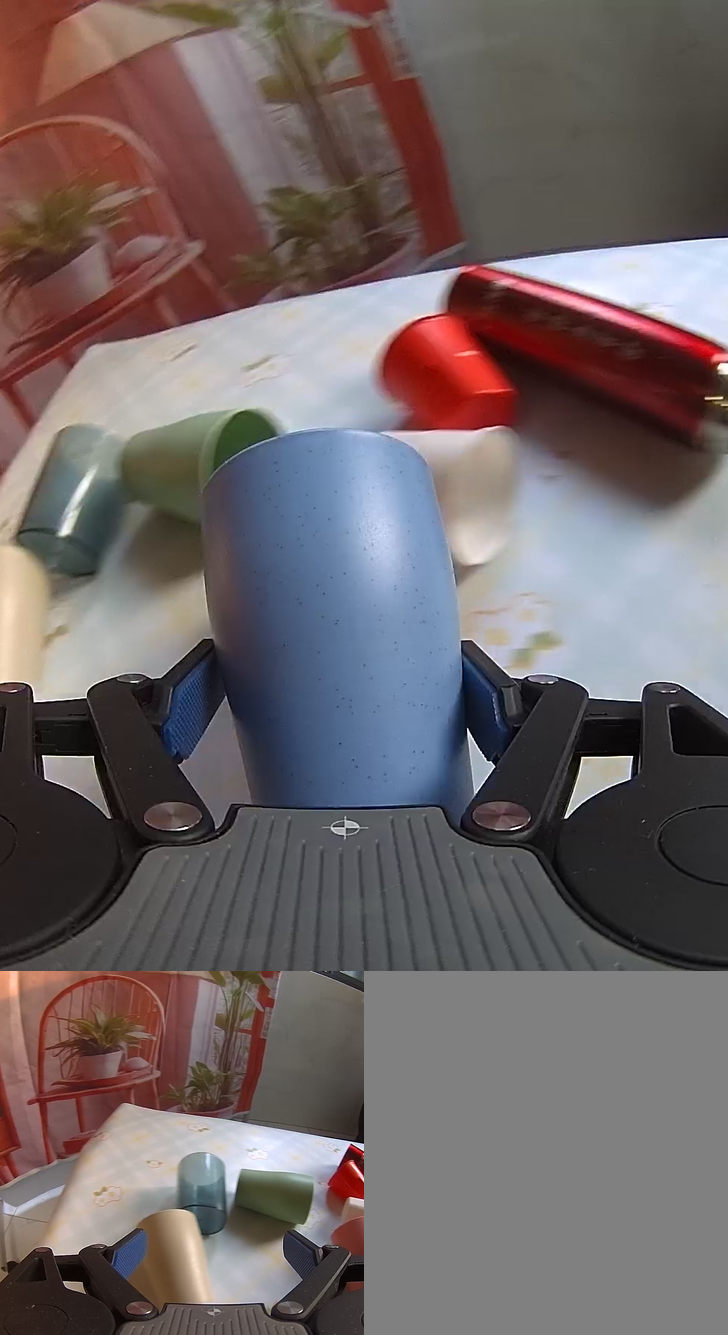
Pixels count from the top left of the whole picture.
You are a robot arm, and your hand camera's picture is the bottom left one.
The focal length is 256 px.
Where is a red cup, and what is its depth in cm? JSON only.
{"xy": [349, 1179], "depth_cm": 38.9}
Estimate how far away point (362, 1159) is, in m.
0.425
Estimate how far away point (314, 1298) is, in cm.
6.3
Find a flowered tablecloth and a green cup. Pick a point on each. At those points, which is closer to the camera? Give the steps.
Flowered tablecloth: at (137, 1146), depth ≈ 44.6 cm
Green cup: at (274, 1196), depth ≈ 33.0 cm
Depths: 33.0 < 44.6
Answer: green cup
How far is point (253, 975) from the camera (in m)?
0.752
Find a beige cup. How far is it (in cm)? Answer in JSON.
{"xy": [175, 1256], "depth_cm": 23.4}
